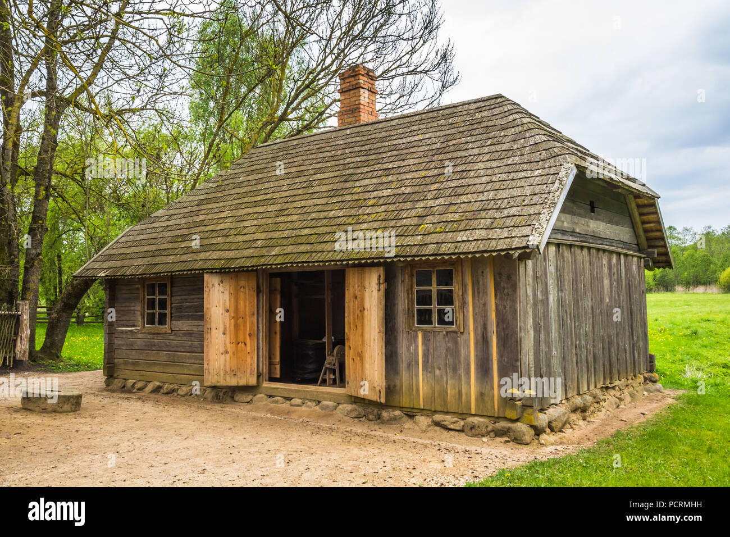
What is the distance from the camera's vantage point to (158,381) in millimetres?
11781

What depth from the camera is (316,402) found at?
9.45 metres

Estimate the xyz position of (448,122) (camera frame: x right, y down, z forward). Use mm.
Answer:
(1612, -2798, 10555)

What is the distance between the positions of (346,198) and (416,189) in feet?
4.81

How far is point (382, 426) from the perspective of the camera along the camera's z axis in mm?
8414

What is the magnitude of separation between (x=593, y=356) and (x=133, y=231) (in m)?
10.7

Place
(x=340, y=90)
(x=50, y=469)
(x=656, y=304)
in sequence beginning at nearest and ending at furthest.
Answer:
(x=50, y=469) < (x=340, y=90) < (x=656, y=304)

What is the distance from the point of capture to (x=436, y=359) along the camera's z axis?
8102 mm

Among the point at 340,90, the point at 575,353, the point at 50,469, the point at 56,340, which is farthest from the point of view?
the point at 56,340

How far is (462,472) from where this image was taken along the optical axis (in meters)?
6.20

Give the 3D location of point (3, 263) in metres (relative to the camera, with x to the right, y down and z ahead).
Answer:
(-9.55, -0.13, 14.52)

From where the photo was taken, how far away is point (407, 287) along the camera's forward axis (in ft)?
27.6

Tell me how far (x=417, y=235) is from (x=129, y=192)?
37.9 ft

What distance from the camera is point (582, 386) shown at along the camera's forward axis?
8797 millimetres

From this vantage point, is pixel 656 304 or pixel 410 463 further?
pixel 656 304

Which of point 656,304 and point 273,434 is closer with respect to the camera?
point 273,434

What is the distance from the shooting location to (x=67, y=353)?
63.0 feet

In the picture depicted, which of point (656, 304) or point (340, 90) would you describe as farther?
point (656, 304)

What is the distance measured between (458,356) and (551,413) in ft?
4.85

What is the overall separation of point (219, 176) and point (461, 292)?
8.20 meters

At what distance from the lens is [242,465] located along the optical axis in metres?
6.42

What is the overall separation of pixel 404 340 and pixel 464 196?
7.81 feet
